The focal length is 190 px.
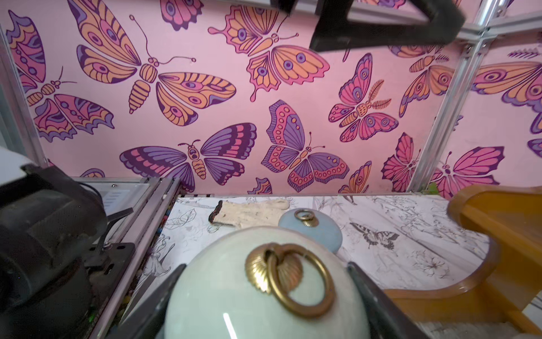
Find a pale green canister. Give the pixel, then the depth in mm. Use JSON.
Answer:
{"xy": [234, 293], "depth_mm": 63}

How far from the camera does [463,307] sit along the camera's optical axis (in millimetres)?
228

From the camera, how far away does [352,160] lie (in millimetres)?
562

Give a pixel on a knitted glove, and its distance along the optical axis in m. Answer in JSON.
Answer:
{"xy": [249, 212], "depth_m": 0.379}

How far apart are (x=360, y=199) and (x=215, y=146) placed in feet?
1.274

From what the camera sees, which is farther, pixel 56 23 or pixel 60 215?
pixel 56 23

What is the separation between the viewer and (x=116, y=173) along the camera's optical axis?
468 millimetres

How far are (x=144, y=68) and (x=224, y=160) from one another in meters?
0.248

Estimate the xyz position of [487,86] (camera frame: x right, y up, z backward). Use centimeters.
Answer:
(55.0, 18.4, -47.0)

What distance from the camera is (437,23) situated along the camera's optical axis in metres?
0.103

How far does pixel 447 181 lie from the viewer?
1.817ft

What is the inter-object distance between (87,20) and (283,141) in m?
0.452

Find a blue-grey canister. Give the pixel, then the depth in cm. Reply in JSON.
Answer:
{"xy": [319, 234], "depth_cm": 22.5}

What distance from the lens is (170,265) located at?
0.276 metres

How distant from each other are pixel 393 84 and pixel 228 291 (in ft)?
1.977

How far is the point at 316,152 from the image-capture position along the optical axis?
0.530 meters

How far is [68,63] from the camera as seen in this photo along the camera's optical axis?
0.373 meters

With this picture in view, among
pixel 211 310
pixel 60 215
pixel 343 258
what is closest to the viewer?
pixel 211 310

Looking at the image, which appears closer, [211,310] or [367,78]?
[211,310]

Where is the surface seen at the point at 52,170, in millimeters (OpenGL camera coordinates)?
(-185, -3, -164)
